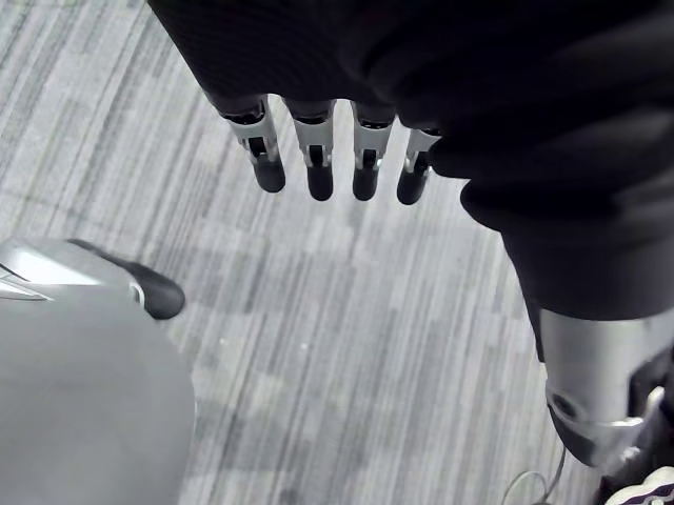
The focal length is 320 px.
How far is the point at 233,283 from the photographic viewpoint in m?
0.59

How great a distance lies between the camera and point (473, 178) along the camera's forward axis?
0.230 ft

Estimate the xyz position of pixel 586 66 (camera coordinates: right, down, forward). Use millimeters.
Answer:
(35, -28, 46)

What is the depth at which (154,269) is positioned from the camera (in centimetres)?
53.7

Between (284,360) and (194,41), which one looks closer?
(194,41)

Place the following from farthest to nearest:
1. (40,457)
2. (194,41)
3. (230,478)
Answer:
(230,478)
(40,457)
(194,41)

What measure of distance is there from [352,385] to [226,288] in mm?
329

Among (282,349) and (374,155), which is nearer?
(374,155)

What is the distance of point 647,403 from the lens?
9.9cm

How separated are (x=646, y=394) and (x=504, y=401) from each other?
2.908ft

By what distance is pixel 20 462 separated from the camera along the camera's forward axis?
140 mm

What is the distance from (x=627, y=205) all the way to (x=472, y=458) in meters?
0.93

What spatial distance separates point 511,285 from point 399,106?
0.93 metres

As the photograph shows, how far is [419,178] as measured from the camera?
169 mm

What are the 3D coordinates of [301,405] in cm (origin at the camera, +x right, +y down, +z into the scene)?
(-8.8, 28.4, 63.6)

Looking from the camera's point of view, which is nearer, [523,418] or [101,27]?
[101,27]

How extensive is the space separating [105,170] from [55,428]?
1.551ft

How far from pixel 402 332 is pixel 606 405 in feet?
2.14

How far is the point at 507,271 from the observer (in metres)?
0.87

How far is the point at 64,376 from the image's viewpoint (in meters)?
0.19

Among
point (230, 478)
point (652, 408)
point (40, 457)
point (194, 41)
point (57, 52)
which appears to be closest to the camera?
point (194, 41)

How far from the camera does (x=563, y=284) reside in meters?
0.07

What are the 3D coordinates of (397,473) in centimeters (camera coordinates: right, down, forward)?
(11.4, 46.9, 71.1)
